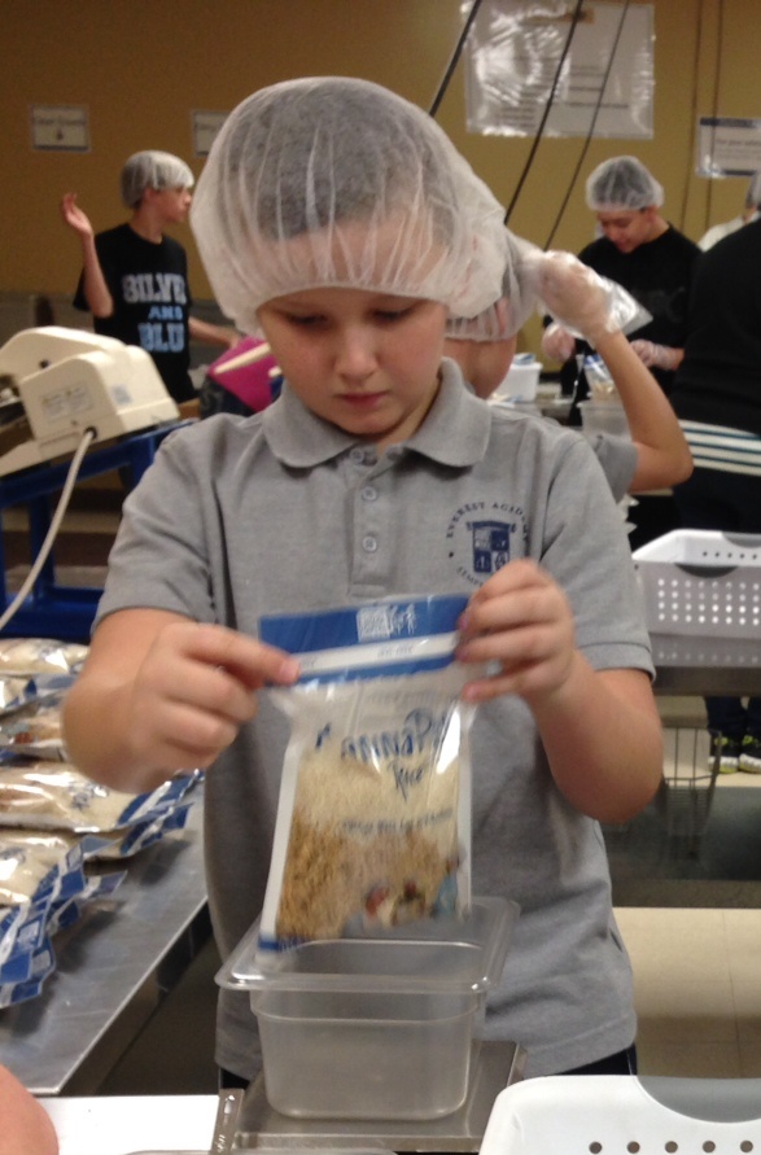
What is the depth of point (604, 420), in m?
2.572
